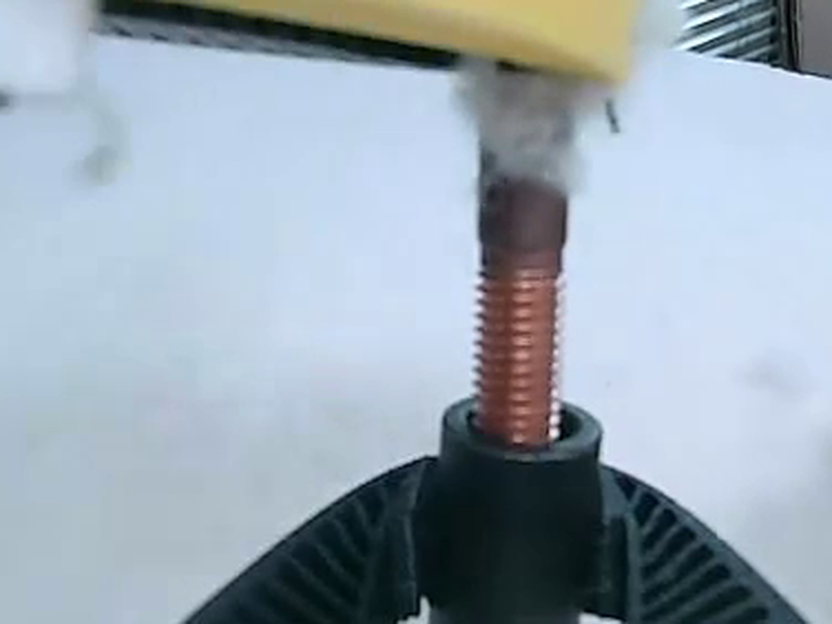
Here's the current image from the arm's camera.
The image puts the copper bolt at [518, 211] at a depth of 4 inches.
